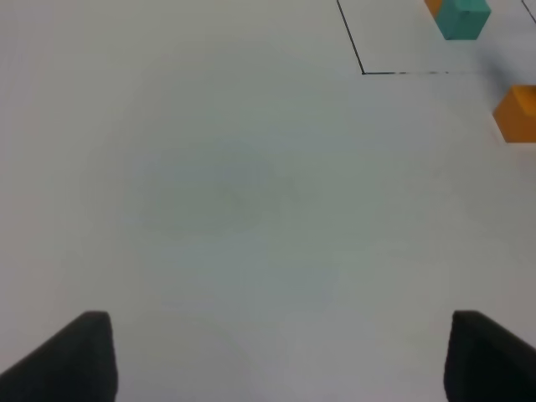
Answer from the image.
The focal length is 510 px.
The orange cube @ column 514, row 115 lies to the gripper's right.
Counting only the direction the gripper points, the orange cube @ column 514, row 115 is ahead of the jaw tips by 0.373 meters.
